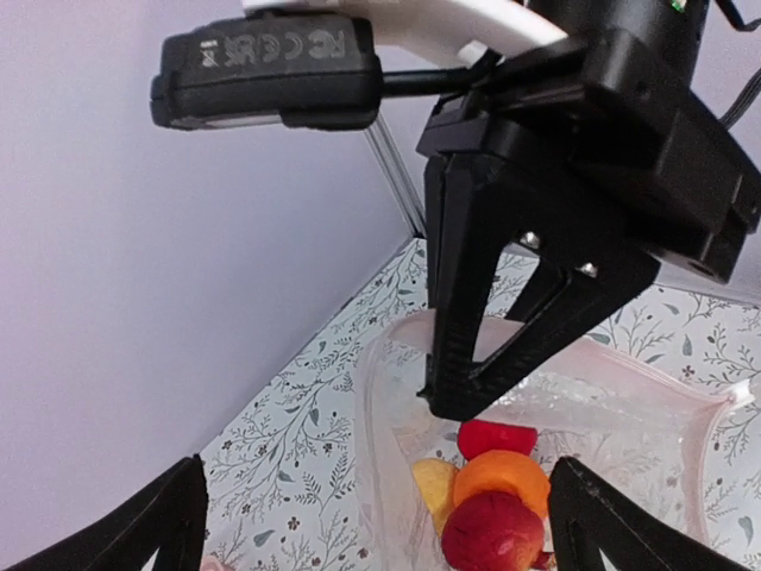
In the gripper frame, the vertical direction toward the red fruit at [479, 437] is down.
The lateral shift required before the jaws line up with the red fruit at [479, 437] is 9.0 cm to the right.
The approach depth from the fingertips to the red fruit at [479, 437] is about 18.0 cm.
